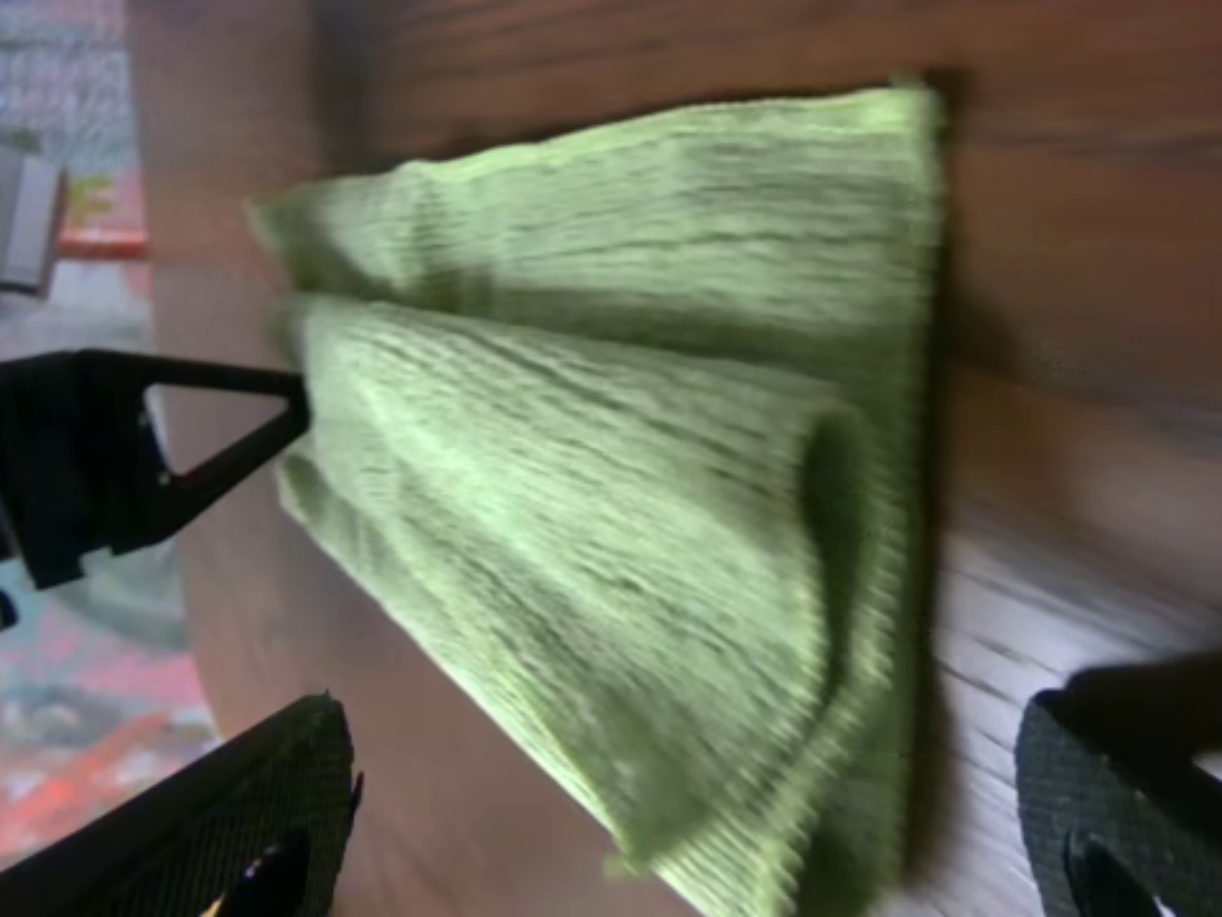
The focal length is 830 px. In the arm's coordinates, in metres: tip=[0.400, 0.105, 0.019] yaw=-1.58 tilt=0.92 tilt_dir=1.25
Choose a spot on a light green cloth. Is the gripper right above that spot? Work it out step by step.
Light green cloth: pixel (596, 472)
Going straight down, the gripper lands at: (824, 695)
Error right in the picture ~ -0.042 m
Error up in the picture ~ 0.025 m
Picture right, in the arm's axes = (cos(yaw), sin(yaw)) = (cos(-1.58), sin(-1.58)) = (-0.009, -1.000)
Picture up, in the arm's axes = (-sin(yaw), cos(yaw)) = (1.000, -0.009)
Move = error right * picture right + error up * picture up = -0.042 * (-0.009, -1.000) + 0.025 * (1.000, -0.009) = (0.025, 0.042) m
Goal = tip + move = (0.400, 0.105) + (0.025, 0.042) = (0.425, 0.147) m
Length of the move = sqrt(0.025**2 + 0.042**2) = 0.049 m
Lined up (within 0.02 m)? 0.049 >= 0.02, so no
